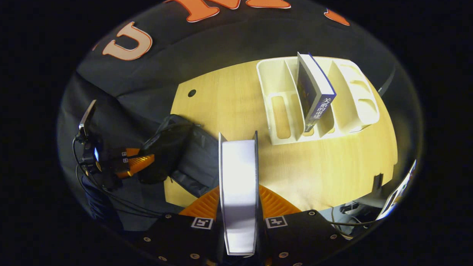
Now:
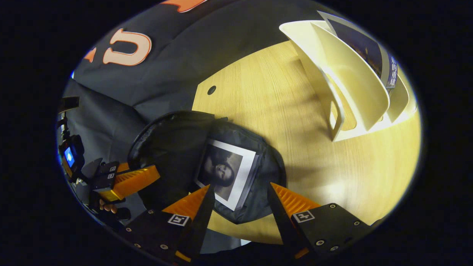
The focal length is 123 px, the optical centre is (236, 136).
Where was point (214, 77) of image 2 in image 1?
[195, 81]
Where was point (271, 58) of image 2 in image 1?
[245, 75]
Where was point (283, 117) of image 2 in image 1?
[243, 124]
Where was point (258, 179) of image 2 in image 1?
hidden
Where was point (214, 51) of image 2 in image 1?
[201, 61]
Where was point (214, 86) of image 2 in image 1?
[194, 90]
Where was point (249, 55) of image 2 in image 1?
[229, 66]
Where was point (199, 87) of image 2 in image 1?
[180, 87]
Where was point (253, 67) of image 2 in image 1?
[229, 80]
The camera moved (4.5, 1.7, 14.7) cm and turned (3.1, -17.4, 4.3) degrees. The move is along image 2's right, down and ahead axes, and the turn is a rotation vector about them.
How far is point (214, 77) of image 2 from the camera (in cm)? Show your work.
Match in image 1: (195, 81)
Lens distortion: too large to triangulate
Estimated depth ≈ 56.3 cm
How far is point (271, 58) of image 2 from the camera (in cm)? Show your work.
Match in image 1: (245, 75)
Lens distortion: too large to triangulate
Estimated depth ≈ 36.4 cm
